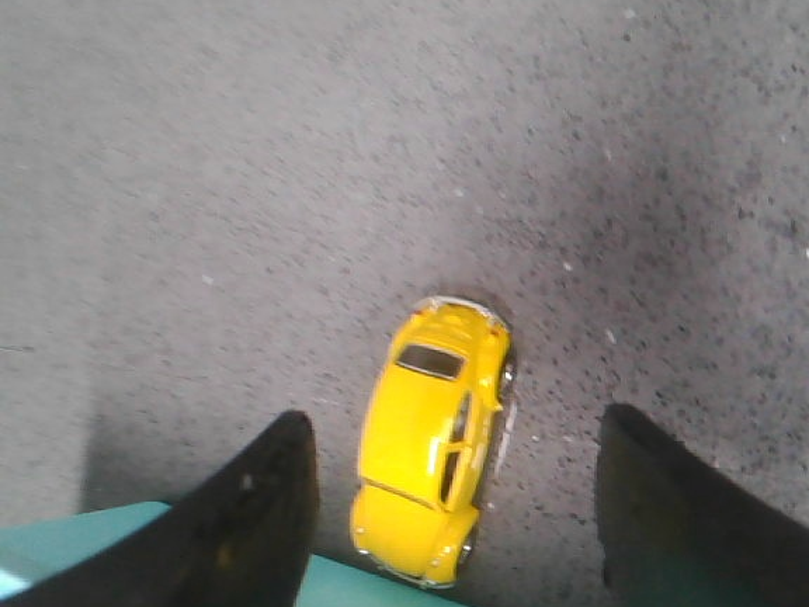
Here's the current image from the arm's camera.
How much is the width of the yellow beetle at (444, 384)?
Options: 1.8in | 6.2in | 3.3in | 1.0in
1.8in
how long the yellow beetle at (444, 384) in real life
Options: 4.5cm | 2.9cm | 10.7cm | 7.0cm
10.7cm
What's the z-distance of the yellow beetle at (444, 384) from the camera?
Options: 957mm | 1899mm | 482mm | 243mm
243mm
